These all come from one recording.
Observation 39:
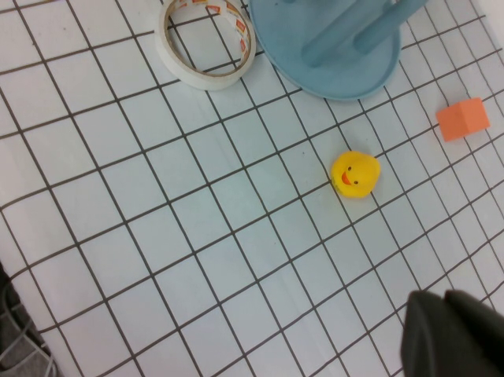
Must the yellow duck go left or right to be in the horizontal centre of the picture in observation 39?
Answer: left
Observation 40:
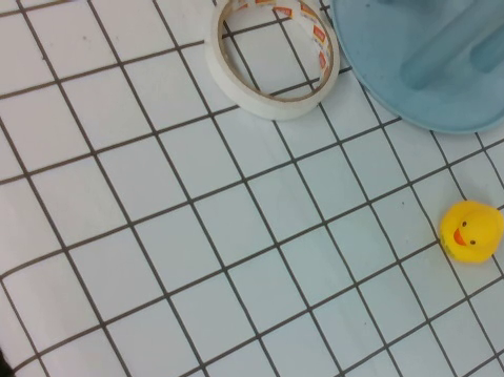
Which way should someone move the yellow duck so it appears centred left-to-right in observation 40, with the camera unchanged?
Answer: left
